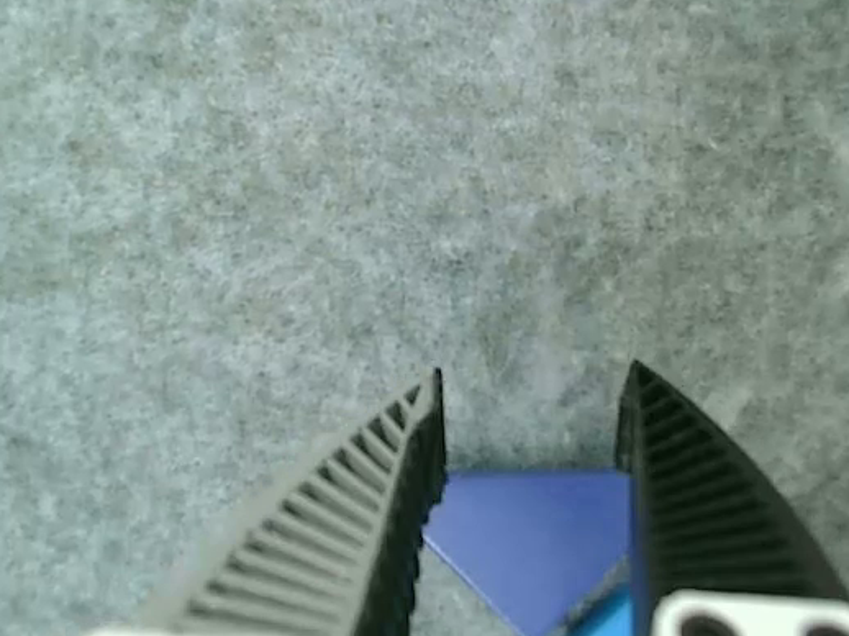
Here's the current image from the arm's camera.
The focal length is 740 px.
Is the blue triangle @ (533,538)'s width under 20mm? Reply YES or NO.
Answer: NO
